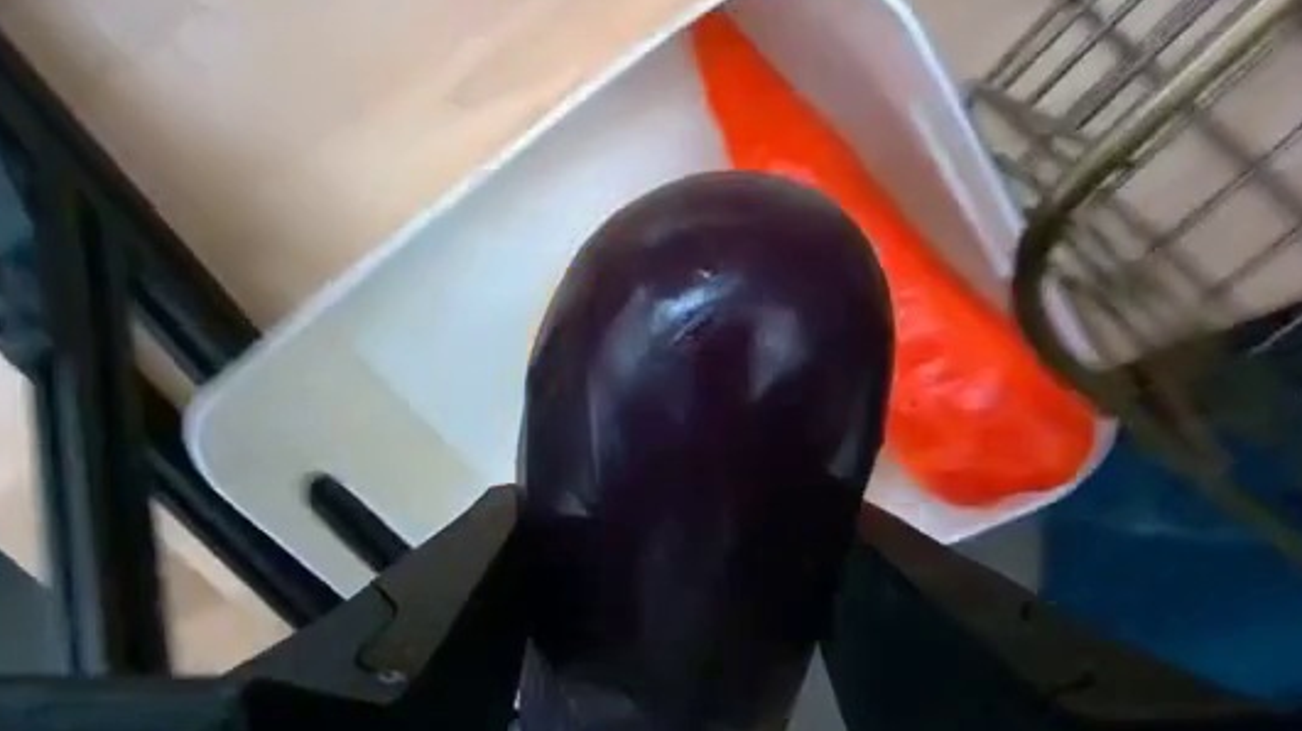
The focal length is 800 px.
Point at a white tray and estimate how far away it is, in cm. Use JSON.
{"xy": [405, 364], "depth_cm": 28.4}
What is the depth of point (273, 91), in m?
0.239
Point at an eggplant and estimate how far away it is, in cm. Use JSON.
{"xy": [702, 425], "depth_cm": 7.6}
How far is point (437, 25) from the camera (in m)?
0.224
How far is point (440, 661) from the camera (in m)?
0.063
